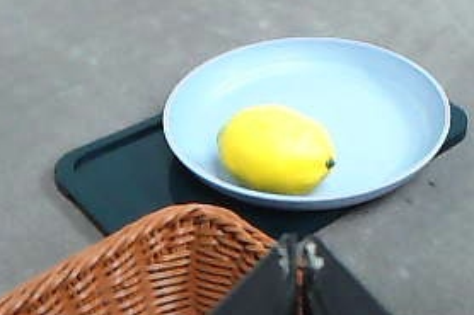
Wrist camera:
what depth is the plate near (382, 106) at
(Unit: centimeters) 59.6 centimeters
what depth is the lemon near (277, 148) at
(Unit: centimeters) 47.3 centimeters
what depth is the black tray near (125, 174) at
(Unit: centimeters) 53.1 centimeters
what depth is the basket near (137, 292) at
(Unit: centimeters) 40.1 centimeters
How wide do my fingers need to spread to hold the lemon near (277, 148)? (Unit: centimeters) 7.4 centimeters
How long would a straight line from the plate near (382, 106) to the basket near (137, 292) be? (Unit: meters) 0.264 meters
